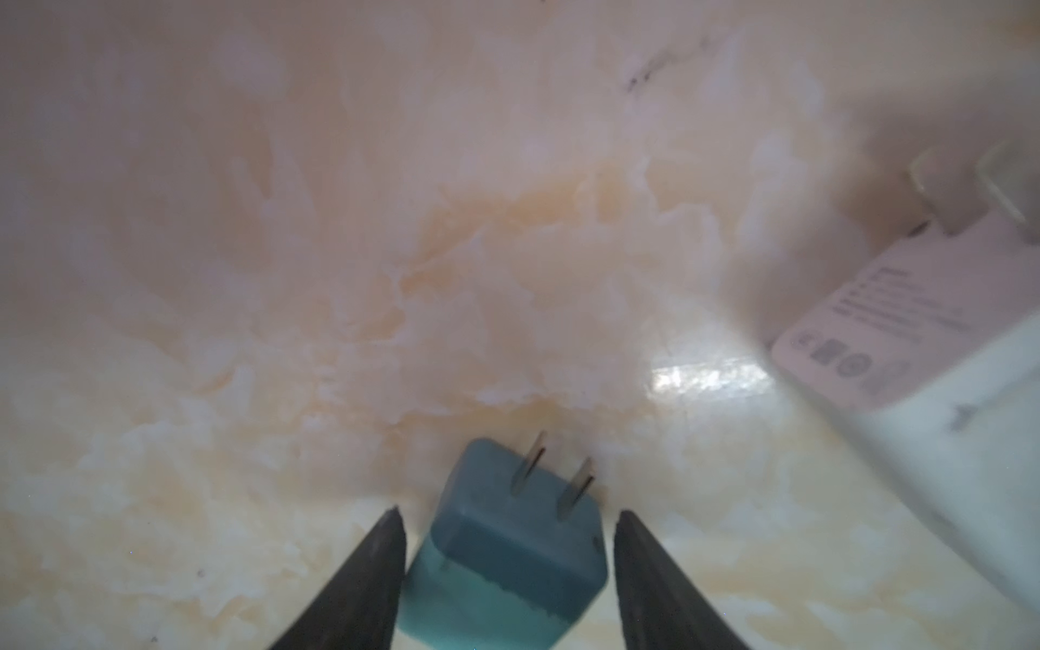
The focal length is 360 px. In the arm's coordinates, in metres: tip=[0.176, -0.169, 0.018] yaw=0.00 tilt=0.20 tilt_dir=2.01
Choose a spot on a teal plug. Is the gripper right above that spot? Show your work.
Teal plug: pixel (510, 556)
Spot straight below the gripper: (508, 530)
Gap right in the image ≈ 0.002 m
Gap up in the image ≈ 0.006 m, ignoring height (the point only appears below the landing spot because of the viewpoint)
Image right, in the arm's axes = (cos(yaw), sin(yaw)) = (cos(0.00), sin(0.00)) = (1.000, 0.000)
Image up, in the arm's axes = (-sin(yaw), cos(yaw)) = (0.000, 1.000)
Move = gap right × image right + gap up × image up = 0.002 × (1.000, 0.000) + 0.006 × (0.000, 1.000) = (0.002, 0.006) m
New position = tip + move = (0.176, -0.169) + (0.002, 0.006) = (0.178, -0.163) m
Length of the move = √(0.002² + 0.006²) = 0.006 m
Lined up (within 0.02 m)? 0.006 < 0.02, so yes
